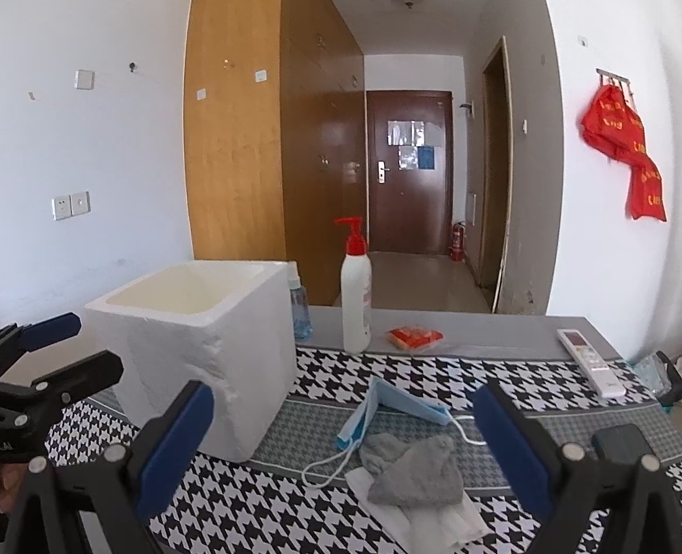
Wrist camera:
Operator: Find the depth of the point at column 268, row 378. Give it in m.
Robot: Estimated at 0.324 metres.
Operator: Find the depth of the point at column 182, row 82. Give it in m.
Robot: Estimated at 1.378 metres.
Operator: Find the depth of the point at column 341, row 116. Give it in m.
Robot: Estimated at 2.444 metres.
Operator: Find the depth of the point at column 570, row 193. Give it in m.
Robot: Estimated at 1.074 metres.
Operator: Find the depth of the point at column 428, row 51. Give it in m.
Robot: Estimated at 3.067 metres.
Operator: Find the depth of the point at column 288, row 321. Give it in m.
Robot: Estimated at 0.383 metres.
